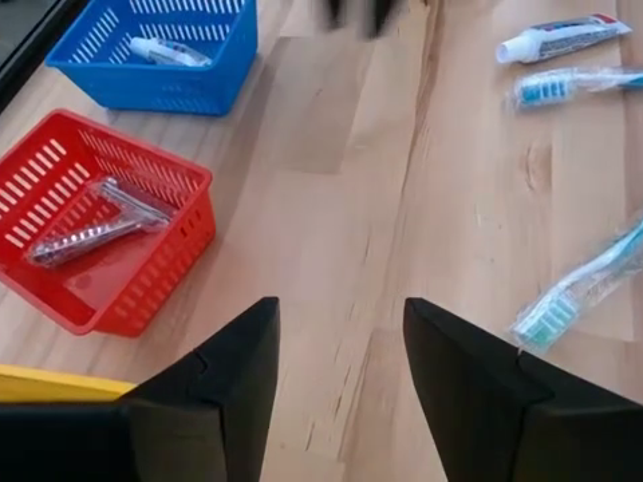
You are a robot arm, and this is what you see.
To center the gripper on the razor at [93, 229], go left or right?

left

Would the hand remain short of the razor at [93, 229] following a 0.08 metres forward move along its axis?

yes

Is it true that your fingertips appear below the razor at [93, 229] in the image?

yes

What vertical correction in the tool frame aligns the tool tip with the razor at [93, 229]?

down 0.038 metres

